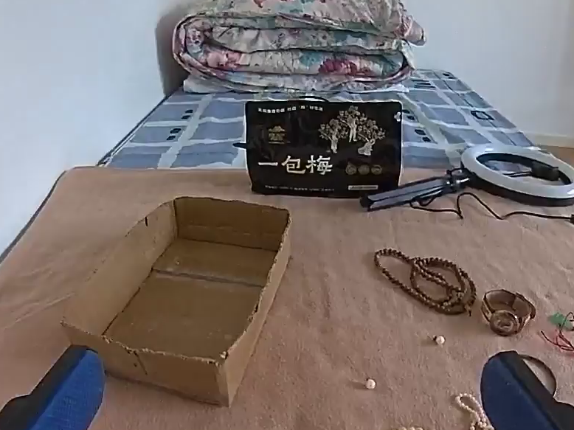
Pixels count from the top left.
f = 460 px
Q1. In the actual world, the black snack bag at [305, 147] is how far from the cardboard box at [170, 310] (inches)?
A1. Around 13.0 inches

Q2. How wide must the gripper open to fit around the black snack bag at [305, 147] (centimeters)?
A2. Around 14.7 centimeters

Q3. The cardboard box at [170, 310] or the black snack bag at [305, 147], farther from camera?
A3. The black snack bag

